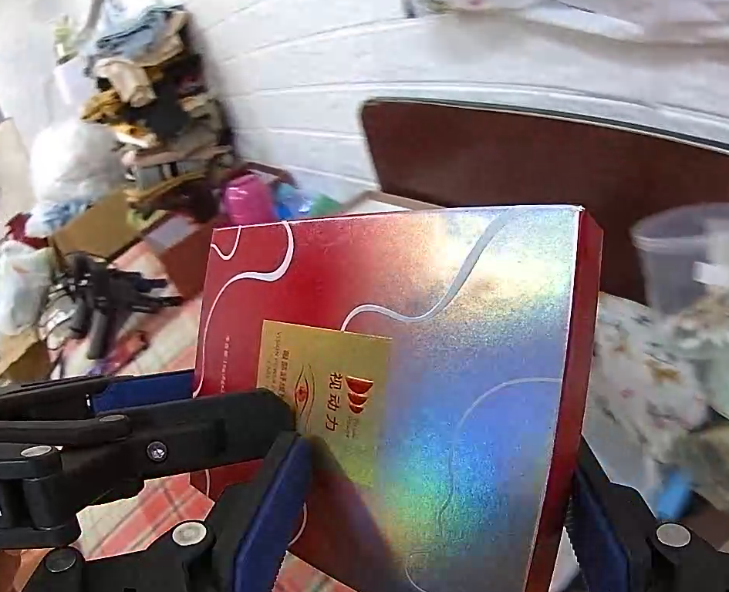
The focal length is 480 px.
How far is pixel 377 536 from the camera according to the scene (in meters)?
0.11

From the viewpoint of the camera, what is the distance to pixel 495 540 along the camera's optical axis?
3.55 inches

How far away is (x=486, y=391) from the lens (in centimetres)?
9.6

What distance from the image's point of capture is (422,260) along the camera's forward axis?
0.11m

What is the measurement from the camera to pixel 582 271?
8.8 centimetres

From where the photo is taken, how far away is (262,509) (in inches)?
3.45

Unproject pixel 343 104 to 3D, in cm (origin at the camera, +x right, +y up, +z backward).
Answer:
(-3.3, 25.4, -59.8)

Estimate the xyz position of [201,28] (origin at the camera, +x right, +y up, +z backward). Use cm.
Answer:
(-33.7, 52.2, -79.6)

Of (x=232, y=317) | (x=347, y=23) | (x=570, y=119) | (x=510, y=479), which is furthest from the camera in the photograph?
(x=347, y=23)

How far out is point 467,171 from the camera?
463mm

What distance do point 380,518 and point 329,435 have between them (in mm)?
25

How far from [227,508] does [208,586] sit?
2.0cm

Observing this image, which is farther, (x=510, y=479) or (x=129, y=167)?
(x=129, y=167)

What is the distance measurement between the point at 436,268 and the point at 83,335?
0.96 m

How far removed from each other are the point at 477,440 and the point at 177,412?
74 millimetres

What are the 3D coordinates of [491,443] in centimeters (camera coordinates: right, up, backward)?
(2.6, -3.1, -9.4)

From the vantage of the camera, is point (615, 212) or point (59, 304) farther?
point (59, 304)

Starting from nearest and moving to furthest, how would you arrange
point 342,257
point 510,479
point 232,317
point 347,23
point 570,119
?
1. point 510,479
2. point 342,257
3. point 232,317
4. point 570,119
5. point 347,23

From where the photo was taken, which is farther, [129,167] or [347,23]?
[129,167]

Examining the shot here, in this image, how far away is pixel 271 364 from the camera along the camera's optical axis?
0.14 m

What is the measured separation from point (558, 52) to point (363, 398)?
33.6 centimetres

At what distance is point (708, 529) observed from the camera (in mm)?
206

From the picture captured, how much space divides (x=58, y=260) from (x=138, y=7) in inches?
30.04
